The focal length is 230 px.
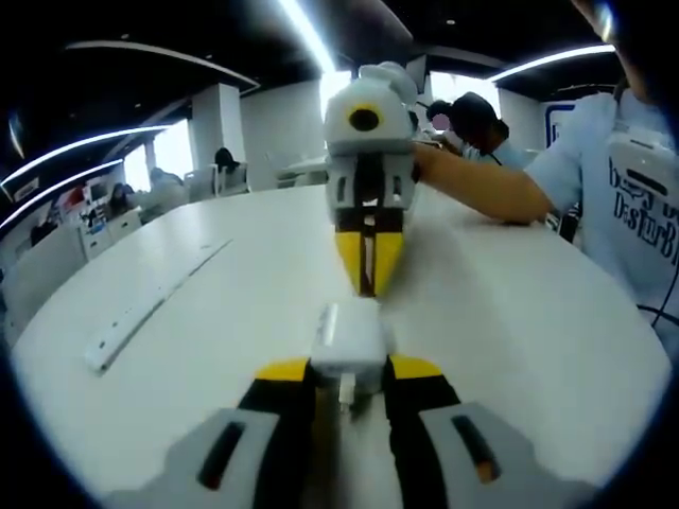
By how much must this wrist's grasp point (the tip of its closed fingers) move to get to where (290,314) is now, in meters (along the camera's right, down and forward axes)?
(-0.042, -0.001, 0.048)

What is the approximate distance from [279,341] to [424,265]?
159 mm

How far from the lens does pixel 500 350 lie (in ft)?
0.373

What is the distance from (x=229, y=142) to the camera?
3.354 m

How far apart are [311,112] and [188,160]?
280.9 centimetres

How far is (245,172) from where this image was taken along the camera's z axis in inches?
98.74

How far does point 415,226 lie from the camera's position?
325 millimetres

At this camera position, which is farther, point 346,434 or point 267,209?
point 267,209

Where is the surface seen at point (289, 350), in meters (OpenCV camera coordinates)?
(-0.038, 0.066, 0.139)

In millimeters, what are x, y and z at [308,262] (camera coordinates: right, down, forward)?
(-42, 10, 250)

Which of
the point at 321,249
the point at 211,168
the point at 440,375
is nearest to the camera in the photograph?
the point at 440,375

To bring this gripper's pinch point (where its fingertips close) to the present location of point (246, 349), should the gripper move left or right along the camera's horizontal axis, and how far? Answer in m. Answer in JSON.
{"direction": "left", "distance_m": 0.068}

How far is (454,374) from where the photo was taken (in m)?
0.107

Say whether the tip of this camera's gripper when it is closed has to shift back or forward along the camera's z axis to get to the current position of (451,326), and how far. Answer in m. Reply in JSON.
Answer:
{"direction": "forward", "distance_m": 0.020}

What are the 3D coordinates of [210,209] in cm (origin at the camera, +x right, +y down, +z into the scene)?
(-42.8, -14.0, 61.0)

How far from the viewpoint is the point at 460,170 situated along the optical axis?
278mm

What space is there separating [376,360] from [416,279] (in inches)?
5.02

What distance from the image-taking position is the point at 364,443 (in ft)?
0.257

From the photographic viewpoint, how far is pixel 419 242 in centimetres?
27.5

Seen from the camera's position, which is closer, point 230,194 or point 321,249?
point 321,249

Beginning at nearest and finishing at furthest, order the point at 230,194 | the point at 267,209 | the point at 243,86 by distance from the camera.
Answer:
the point at 267,209 < the point at 230,194 < the point at 243,86

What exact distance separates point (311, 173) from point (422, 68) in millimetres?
1441

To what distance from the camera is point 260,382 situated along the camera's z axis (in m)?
0.077

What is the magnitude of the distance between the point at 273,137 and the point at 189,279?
182.92 inches

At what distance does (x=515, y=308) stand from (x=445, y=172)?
21.4 centimetres

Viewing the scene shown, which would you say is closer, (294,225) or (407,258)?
(407,258)

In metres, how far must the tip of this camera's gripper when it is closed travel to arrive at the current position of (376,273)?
0.059
